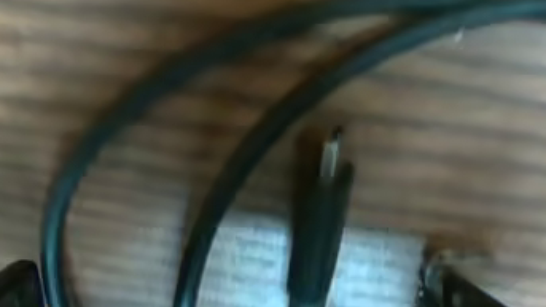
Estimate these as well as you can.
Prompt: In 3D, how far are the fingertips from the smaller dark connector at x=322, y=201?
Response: 2.4 cm

